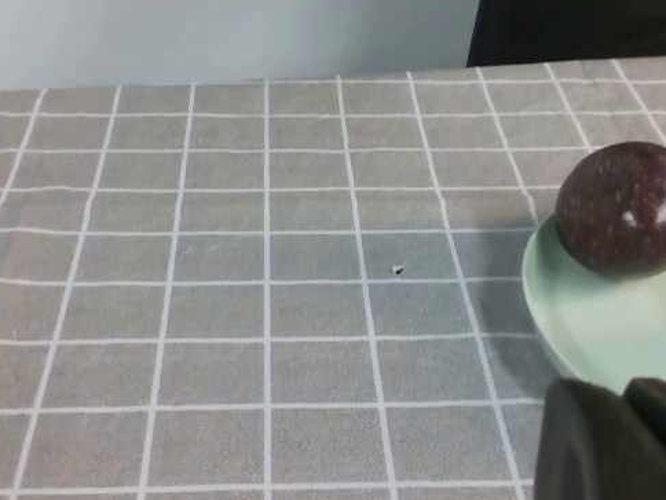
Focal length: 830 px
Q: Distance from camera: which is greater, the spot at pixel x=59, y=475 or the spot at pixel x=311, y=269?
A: the spot at pixel x=311, y=269
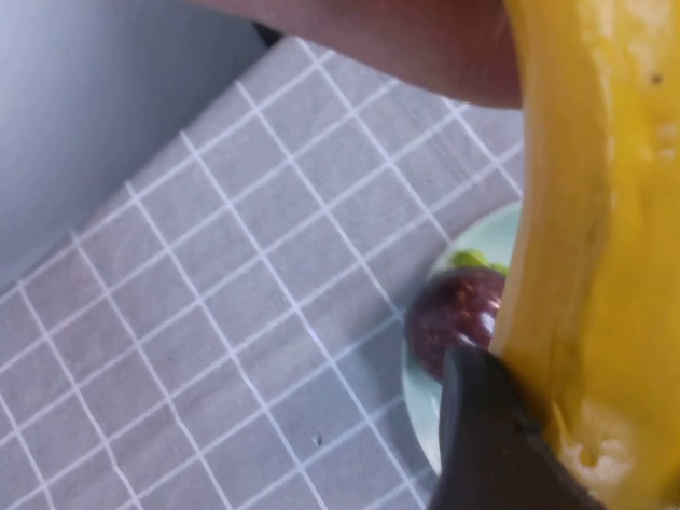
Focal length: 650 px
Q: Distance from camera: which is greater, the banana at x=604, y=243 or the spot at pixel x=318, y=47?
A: the spot at pixel x=318, y=47
